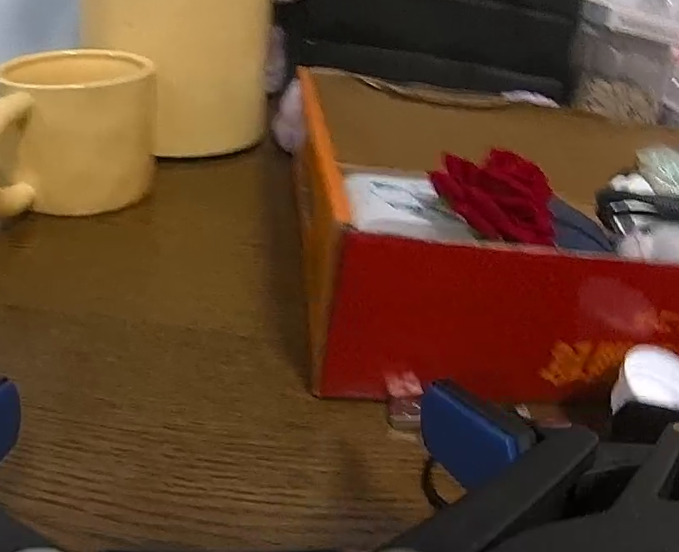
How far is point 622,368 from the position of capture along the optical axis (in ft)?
0.69

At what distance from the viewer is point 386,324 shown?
209mm

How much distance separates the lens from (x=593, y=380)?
23.6cm

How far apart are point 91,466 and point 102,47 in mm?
295

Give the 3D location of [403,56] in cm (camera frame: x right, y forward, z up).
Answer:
(6.3, 54.0, 19.8)

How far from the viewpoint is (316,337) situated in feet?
0.77

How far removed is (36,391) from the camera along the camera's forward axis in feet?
0.67

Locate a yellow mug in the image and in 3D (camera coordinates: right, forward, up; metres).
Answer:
(72, 137), at (-0.138, 0.295, 0.072)

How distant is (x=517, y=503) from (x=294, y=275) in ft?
0.76

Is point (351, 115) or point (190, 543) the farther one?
point (351, 115)

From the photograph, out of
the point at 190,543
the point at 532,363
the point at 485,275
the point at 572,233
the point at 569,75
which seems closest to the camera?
the point at 190,543

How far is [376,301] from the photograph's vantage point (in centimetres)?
20.3

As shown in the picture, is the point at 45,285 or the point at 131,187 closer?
the point at 45,285

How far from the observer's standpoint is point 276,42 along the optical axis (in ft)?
1.78

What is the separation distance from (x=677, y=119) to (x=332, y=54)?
36.8 cm

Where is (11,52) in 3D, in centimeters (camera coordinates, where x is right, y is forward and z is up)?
(-37.8, 61.6, 26.3)

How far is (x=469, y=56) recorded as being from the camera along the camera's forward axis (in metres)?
0.54

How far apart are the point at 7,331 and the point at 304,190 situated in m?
0.16
